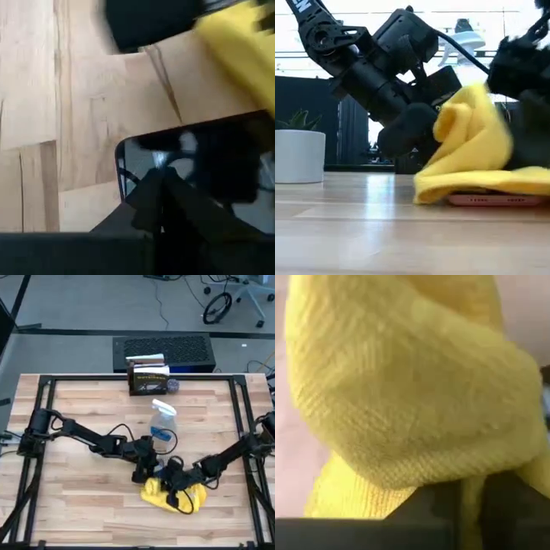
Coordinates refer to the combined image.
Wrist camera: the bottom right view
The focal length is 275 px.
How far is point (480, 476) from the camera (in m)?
0.081
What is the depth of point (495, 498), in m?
0.070
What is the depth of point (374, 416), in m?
0.080
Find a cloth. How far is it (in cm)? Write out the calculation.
Position in the image: (459, 467)
Edge pixels: (306, 422), (541, 392)
Apparent size = √((541 - 306)² + (422 - 392)²) = 237 px
Physical size ≈ 7.1 cm
Depth = focal length × physical size / apparent size = 275 × 7.1 / 237 = 8.2 cm
